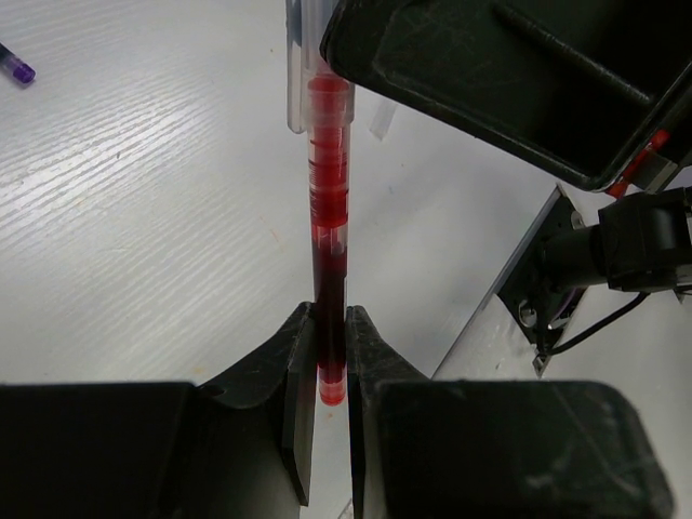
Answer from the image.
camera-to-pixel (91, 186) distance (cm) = 23.8
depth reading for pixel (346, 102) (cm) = 9.8
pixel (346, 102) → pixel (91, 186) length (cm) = 20.2
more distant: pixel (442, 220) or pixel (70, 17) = pixel (442, 220)
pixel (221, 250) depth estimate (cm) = 27.4
